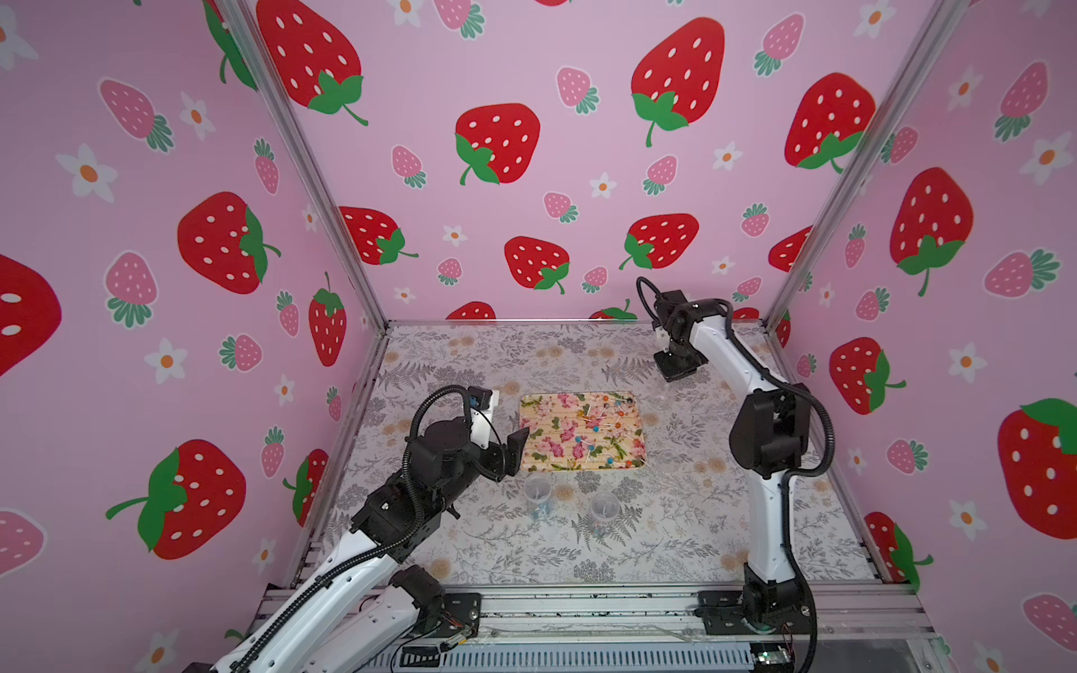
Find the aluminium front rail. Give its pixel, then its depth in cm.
(523, 630), 74.6 cm
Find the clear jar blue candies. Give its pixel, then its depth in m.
(539, 498), 0.794 m
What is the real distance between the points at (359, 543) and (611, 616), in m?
0.515
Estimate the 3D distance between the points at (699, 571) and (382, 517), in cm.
62.4
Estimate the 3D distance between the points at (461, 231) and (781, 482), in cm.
88.6
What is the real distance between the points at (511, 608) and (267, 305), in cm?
75.4
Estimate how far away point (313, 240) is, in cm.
96.1
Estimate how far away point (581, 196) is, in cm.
97.9
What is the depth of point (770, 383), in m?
0.598
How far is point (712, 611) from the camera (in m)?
0.754
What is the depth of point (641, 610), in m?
0.770
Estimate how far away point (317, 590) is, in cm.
44.8
